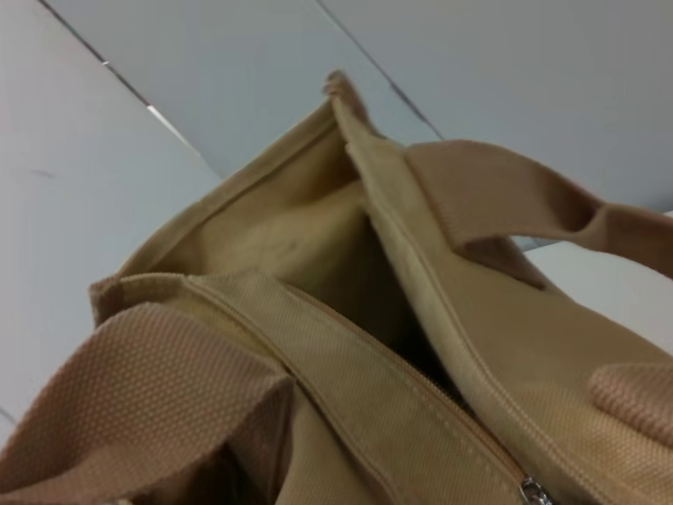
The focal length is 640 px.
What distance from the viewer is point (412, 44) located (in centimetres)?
54.0

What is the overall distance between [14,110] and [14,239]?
16.2 cm

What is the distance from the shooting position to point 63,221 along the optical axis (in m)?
0.789

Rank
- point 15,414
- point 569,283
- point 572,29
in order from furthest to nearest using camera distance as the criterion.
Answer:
point 15,414 > point 569,283 > point 572,29

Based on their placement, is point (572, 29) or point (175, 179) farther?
point (175, 179)

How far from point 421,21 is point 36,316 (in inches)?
21.44

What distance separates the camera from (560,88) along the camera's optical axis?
0.494m

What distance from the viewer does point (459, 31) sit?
1.659 feet

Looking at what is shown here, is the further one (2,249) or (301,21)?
(2,249)

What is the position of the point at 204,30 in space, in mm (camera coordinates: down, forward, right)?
(-232, 677, -138)

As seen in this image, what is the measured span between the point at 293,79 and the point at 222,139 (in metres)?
0.193

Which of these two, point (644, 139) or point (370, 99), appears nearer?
point (644, 139)

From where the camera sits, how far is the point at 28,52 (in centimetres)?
81.9

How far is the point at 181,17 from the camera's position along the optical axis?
0.685 m

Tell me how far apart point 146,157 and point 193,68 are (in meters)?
0.164

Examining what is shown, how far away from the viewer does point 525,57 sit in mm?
490

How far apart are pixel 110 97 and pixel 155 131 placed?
0.069 metres

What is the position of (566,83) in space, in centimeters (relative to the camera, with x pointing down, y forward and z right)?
(-12.8, 48.7, 17.4)

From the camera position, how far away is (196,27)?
2.232ft

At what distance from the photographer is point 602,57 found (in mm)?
458

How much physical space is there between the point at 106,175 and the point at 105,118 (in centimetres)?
7.8

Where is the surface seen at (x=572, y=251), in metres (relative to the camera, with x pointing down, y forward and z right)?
(0.000, 0.597, 0.219)

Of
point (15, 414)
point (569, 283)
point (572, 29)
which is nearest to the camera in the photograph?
point (572, 29)
